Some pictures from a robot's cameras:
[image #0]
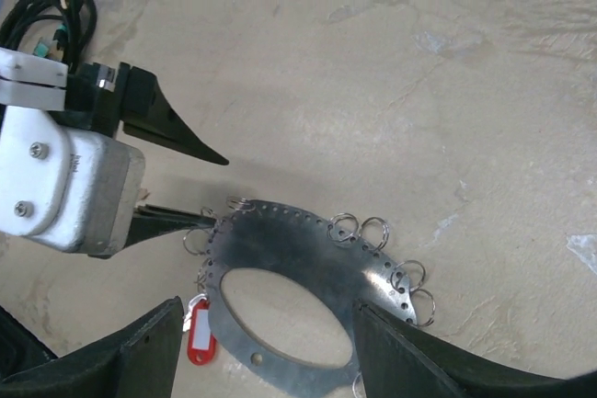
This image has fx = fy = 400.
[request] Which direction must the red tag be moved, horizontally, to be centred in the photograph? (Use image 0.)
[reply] Right.
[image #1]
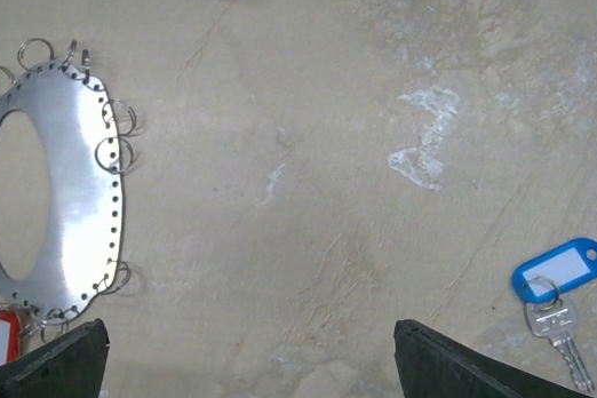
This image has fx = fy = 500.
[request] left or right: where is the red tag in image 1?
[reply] Left.
